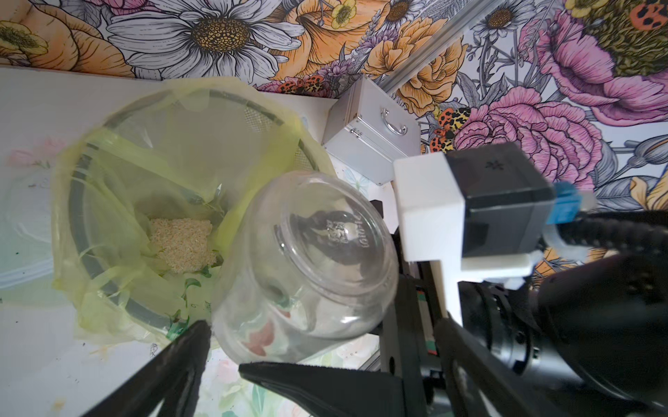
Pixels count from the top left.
Identify whether the yellow-green bag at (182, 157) is left or right of the gripper in the image.
left
Determine if the end effector, advanced 300 mm along its pointing direction, would still be short of the yellow-green bag. True or false?
False.
gripper cam: up or down to line up with the yellow-green bag?
up
